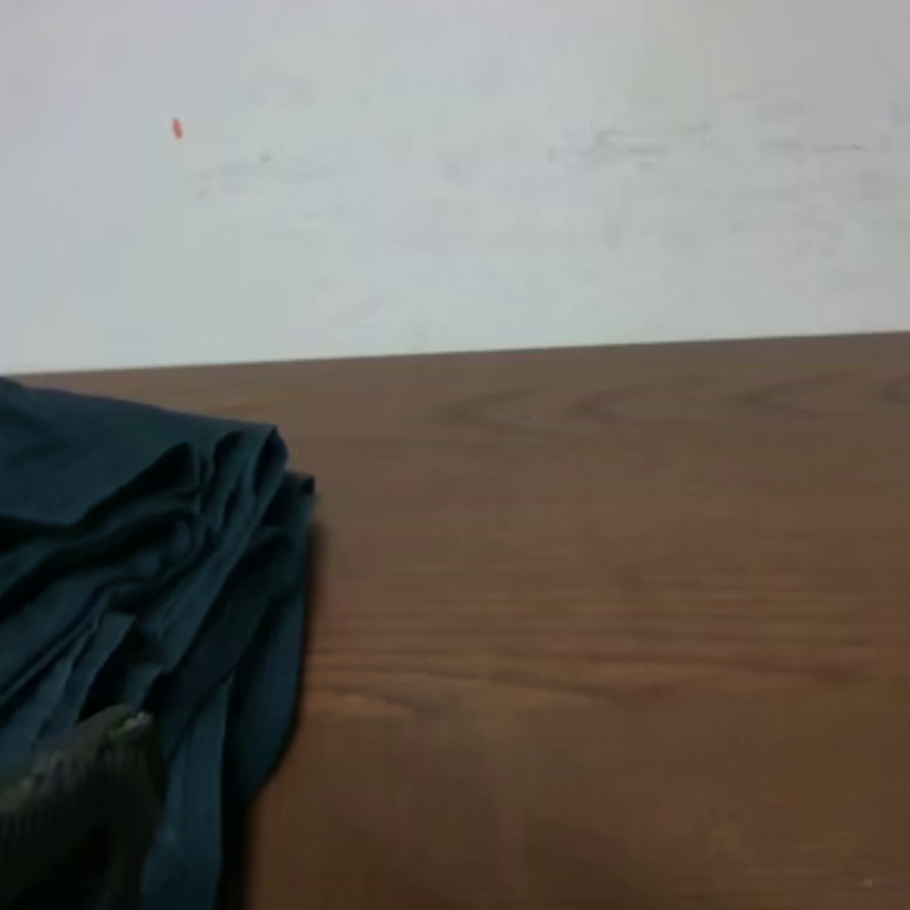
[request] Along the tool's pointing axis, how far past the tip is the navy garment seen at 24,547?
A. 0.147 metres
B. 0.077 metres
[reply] A
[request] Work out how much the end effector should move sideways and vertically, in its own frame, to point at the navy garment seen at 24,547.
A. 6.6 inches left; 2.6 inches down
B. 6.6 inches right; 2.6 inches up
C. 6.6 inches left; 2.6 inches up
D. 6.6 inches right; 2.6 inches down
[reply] A
